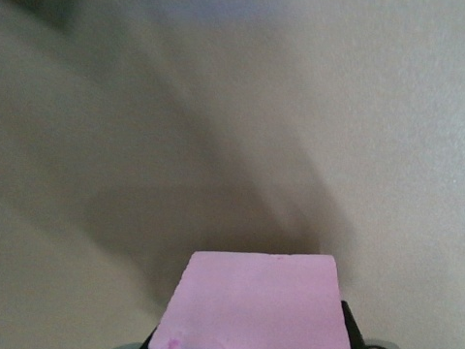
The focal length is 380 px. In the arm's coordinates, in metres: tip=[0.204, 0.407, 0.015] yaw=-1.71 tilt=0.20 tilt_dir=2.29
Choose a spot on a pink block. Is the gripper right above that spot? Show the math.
Pink block: at (255, 303)
Spot straight below the gripper: (260, 315)
Error right in the image ~ 0.003 m
Error up in the image ~ 0.022 m
Image right, in the arm's axes = (cos(yaw), sin(yaw)) = (cos(-1.71), sin(-1.71)) = (-0.139, -0.990)
Image up, in the arm's axes = (-sin(yaw), cos(yaw)) = (0.990, -0.139)
Move = error right * image right + error up * image up = 0.003 * (-0.139, -0.990) + 0.022 * (0.990, -0.139) = (0.021, -0.006) m
Goal = tip + move = (0.204, 0.407) + (0.021, -0.006) = (0.225, 0.401) m
Length of the move = sqrt(0.021**2 + (-0.006)**2) = 0.022 m
Lined up (within 0.02 m)? 0.022 >= 0.02, so no
